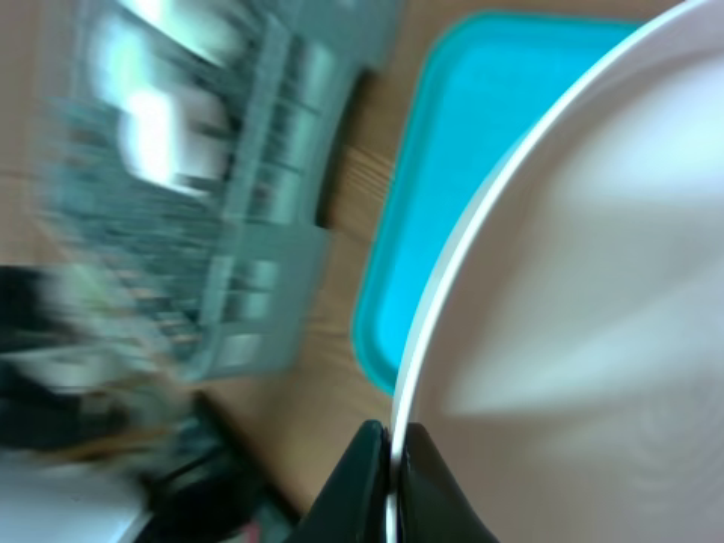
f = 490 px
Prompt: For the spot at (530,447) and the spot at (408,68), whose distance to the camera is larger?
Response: the spot at (408,68)

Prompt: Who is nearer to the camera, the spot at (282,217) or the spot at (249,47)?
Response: the spot at (282,217)

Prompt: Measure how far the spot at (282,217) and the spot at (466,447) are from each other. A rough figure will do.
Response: 36 cm

